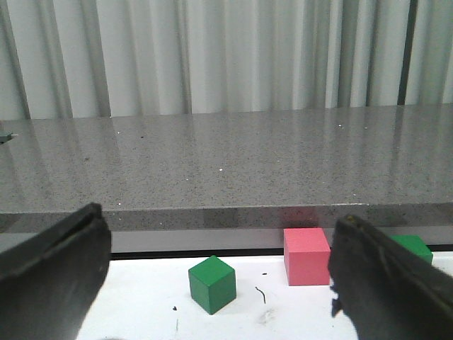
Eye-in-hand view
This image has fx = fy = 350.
Across, is the green cube at pixel (211, 278) bigger than 10 centimetres?

no

Distance, the pink cube at pixel (307, 249) to the green cube at pixel (211, 278)? Round it. Say it as you would aloud.

fourteen centimetres

What's the range from the camera to the pink cube at pixel (307, 249)? Round it. Say it as you would aloud.

fifty centimetres

What's the depth of the green cube at pixel (211, 278) in this frame? Round it. Say it as you would aloud.

forty-seven centimetres

